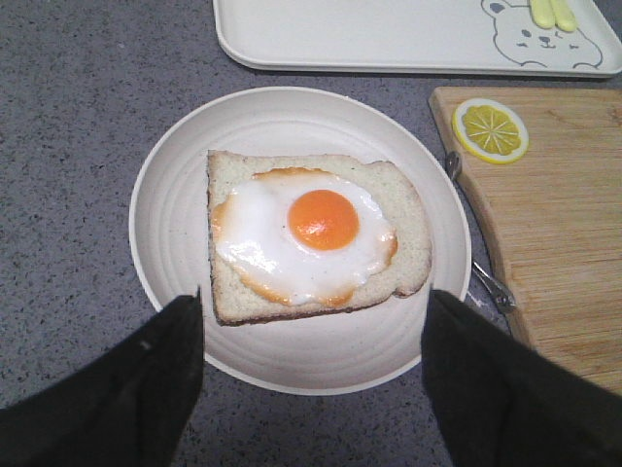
(1) Out of the point at (355, 181) and the point at (323, 23), which is closer in?
Solution: the point at (355, 181)
(2) Which would the camera see as farther away: the point at (46, 413) or the point at (495, 334)?
Solution: the point at (495, 334)
(3) Tell me how far into the scene the point at (512, 73) sits, measured from the camera.
Solution: 41 centimeters
(4) I need to know: is the point at (99, 285) over 13 centimeters from the camera?
Solution: yes
